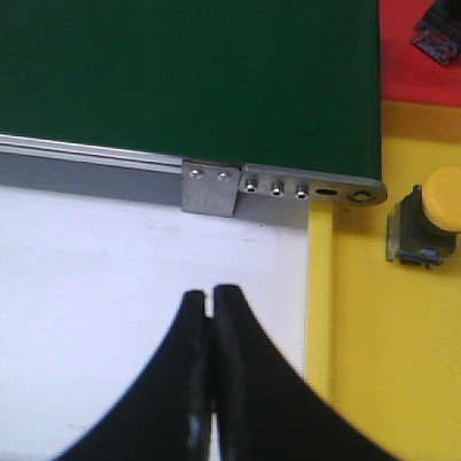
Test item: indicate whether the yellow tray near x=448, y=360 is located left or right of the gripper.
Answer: Right
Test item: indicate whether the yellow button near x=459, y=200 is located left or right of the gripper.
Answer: Right
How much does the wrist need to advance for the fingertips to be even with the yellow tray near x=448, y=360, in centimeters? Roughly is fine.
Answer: Around 18 centimeters
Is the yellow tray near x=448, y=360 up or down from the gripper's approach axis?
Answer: Down
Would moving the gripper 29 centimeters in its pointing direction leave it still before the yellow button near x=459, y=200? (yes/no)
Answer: No
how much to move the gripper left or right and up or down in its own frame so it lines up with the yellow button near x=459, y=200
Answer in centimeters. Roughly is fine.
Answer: Right: 13 centimeters, then down: 4 centimeters
